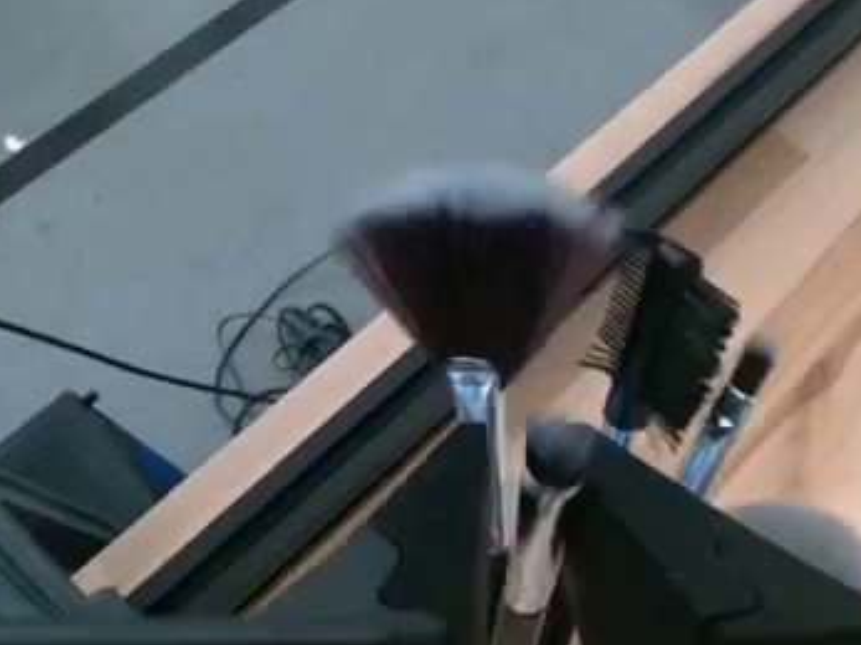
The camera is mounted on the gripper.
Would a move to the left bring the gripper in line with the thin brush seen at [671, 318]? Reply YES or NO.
NO
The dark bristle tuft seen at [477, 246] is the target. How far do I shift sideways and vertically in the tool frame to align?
0.7 cm to the left / 2.7 cm up
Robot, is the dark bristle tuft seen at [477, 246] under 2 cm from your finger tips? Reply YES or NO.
NO
